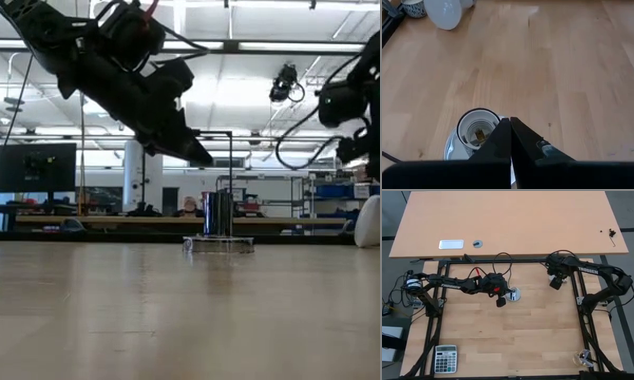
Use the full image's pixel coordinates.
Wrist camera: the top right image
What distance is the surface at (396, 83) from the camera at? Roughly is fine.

0.27 meters

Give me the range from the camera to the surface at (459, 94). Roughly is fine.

0.26 meters

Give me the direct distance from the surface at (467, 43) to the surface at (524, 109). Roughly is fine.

0.18 meters

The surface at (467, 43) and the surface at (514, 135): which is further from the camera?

the surface at (467, 43)

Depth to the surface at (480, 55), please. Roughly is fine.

0.31 meters

